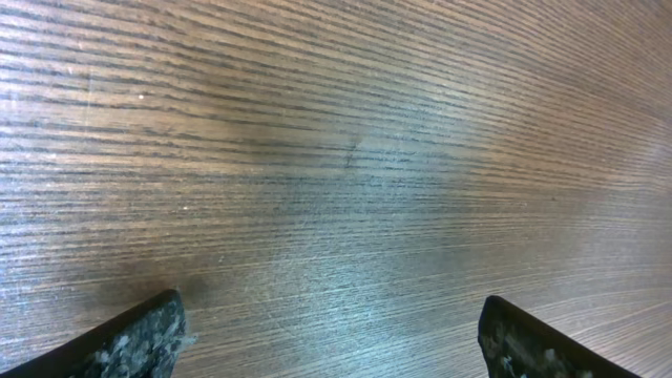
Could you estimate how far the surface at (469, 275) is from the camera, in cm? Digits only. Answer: 17.5
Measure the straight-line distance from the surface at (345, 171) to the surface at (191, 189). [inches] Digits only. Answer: 2.0
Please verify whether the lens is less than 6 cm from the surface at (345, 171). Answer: nope
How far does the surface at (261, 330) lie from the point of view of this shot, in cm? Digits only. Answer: 12.3
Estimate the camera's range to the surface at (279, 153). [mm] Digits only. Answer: 108
